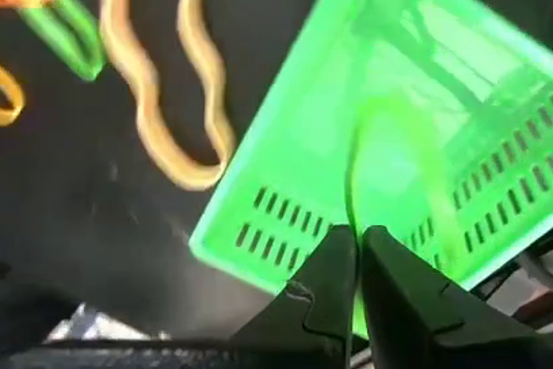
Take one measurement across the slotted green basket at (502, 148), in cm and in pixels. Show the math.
True size ≈ 11.1 cm
Opposite edges: (273, 85), (524, 249)
Size in pixels = √((524 − 273)² + (249 − 85)²) = 300 px
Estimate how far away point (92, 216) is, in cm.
28.7
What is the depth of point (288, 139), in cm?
21.3
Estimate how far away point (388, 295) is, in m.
0.077
